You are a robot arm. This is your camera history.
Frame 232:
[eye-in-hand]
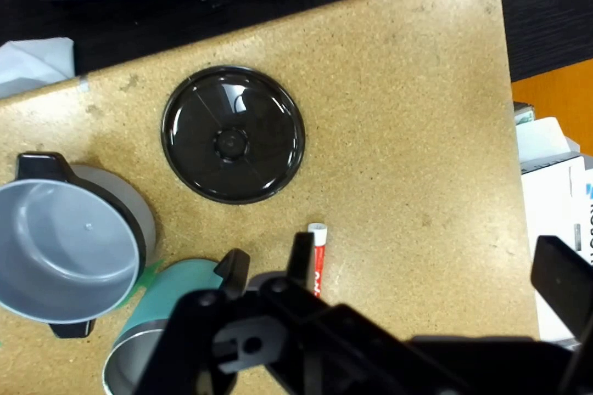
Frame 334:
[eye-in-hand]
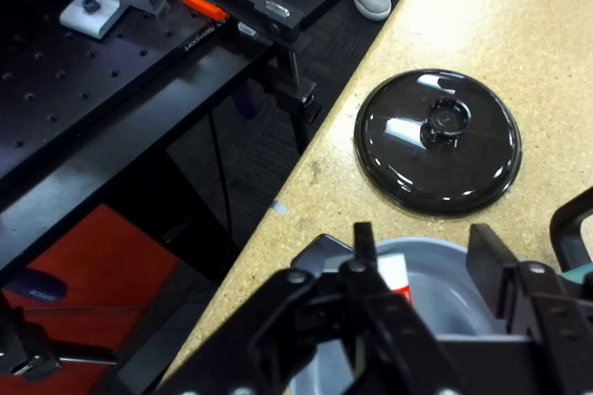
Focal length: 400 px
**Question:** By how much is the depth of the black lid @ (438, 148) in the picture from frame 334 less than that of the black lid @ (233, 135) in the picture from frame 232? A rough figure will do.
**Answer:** 2 in

